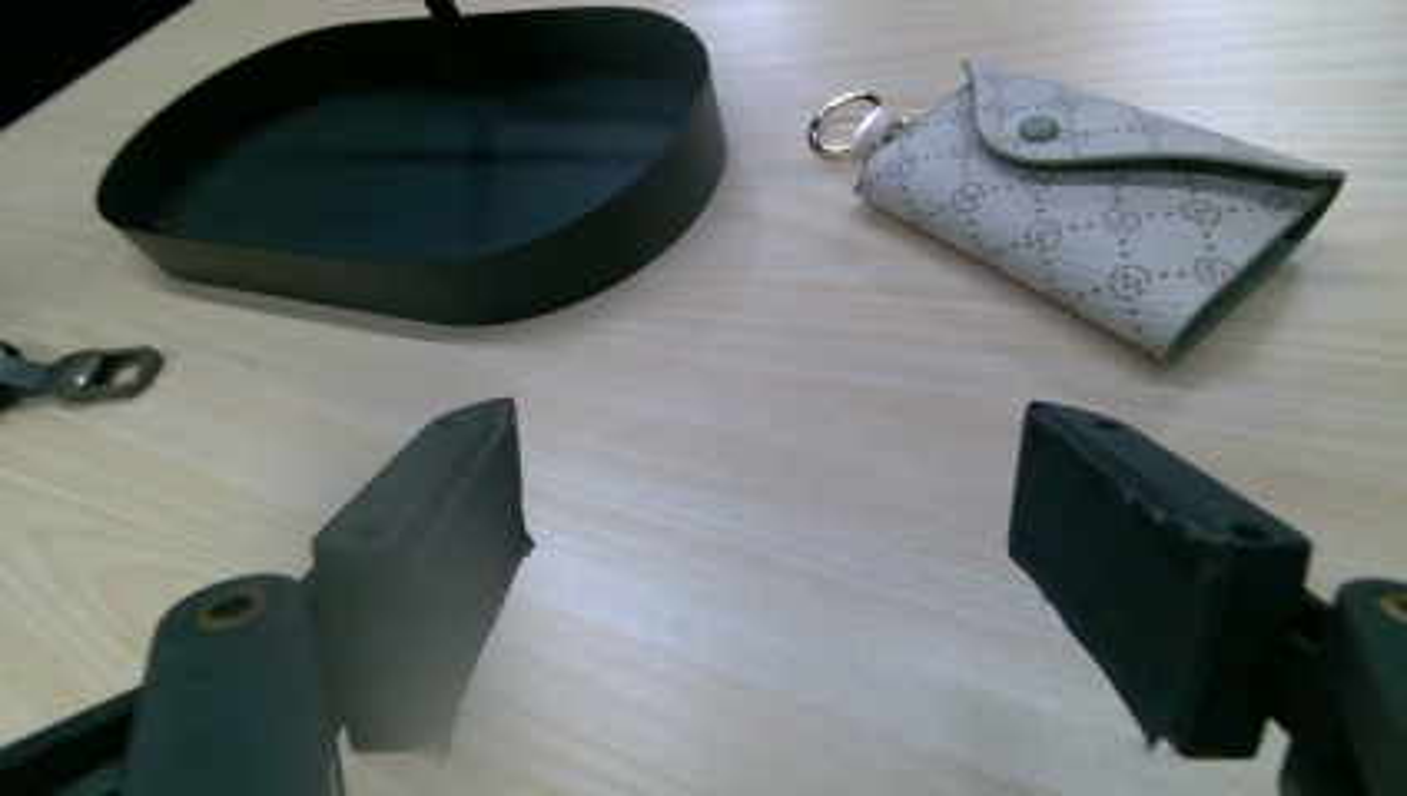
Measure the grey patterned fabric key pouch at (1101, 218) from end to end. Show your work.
Actual size: about 15.0 cm
Opposite edges: (811, 128), (1270, 271)
Size in the image = sqrt((1270 - 811)^2 + (271 - 128)^2) = 481 px
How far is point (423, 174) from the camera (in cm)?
31.1
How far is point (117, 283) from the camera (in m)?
0.320
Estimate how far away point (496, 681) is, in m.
0.167
